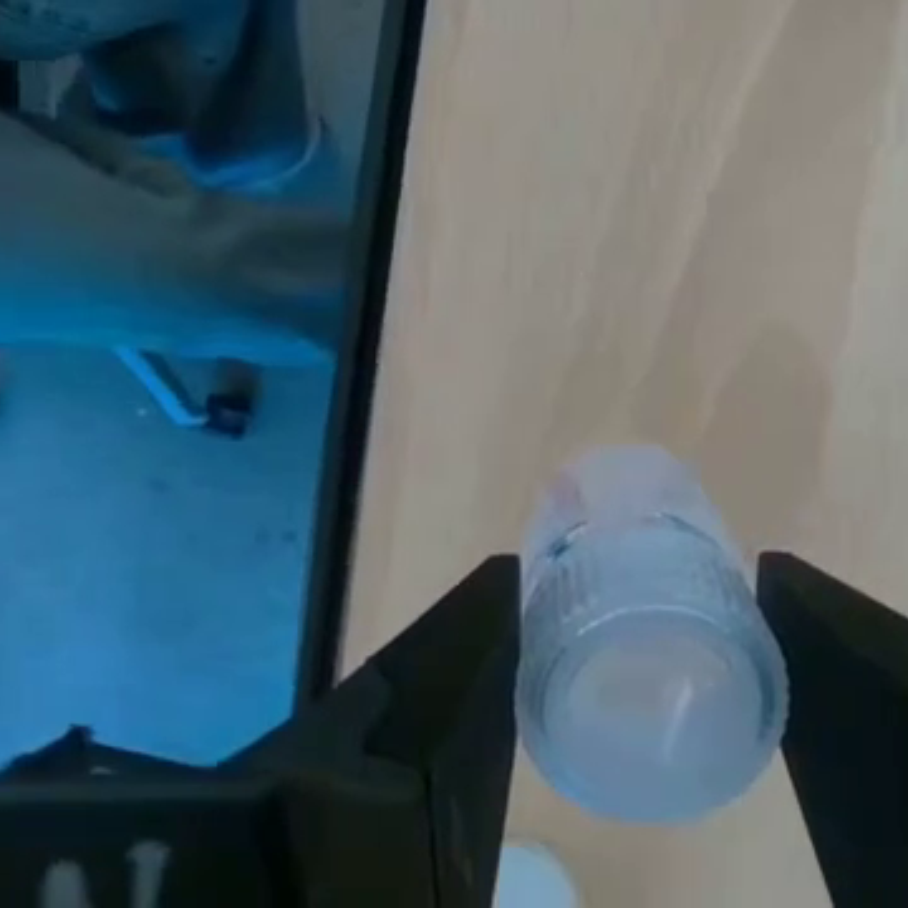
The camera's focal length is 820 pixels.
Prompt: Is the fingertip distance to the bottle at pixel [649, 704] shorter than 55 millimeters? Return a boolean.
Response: True

